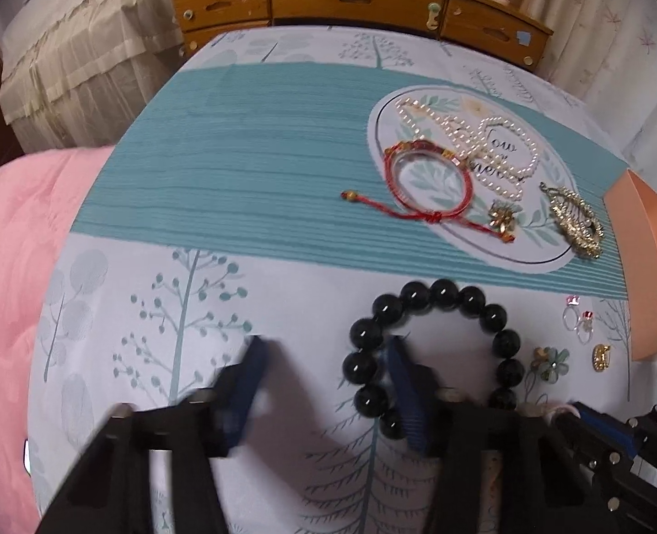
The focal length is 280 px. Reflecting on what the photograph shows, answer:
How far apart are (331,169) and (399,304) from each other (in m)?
0.100

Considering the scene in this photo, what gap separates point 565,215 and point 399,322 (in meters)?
0.165

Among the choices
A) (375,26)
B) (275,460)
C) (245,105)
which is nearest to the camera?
(275,460)

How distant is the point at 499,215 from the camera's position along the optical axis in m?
0.160

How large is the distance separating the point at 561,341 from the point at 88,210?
36.2 centimetres

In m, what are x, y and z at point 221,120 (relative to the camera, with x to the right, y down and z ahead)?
(-0.090, -0.124, 0.202)

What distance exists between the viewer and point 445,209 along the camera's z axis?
165mm

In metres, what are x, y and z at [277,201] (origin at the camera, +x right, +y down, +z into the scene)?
(-0.031, -0.040, 0.166)

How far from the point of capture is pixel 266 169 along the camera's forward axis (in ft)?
0.578

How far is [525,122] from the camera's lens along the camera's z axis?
218 mm

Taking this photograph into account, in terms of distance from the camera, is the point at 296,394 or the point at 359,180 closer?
the point at 296,394

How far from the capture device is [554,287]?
0.143m

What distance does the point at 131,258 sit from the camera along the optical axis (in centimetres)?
14.9

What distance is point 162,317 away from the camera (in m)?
0.135

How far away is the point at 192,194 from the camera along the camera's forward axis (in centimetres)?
16.9

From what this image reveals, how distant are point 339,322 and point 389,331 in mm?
25

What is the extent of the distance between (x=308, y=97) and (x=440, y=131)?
0.116 meters

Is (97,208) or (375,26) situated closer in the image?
(97,208)

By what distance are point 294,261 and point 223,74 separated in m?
0.246

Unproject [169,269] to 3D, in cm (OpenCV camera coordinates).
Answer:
(-9.3, 0.1, 14.7)

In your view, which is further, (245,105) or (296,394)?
(245,105)

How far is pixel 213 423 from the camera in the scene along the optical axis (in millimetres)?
69

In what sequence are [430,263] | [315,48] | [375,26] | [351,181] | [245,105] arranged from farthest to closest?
[375,26], [315,48], [245,105], [351,181], [430,263]
